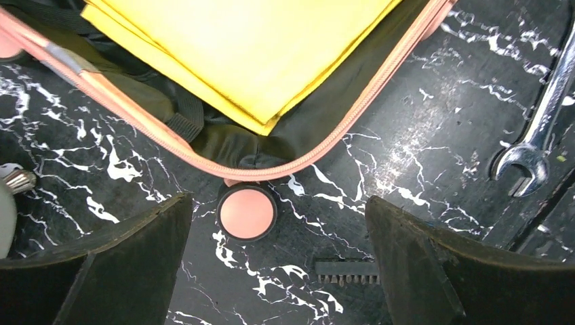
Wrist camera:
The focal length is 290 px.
Can you tell how far the point at [331, 61] is from the camera? -> about 259 mm
Can you tell how far the point at [360, 174] is from the camera? -> about 300 mm
Can you tell how far the point at [428, 28] is from the camera? -> about 202 mm
Can you tell how far the point at [134, 195] is from the camera? -> about 321 mm
Can you tell how far the point at [91, 91] is from the camera? -> about 201 mm
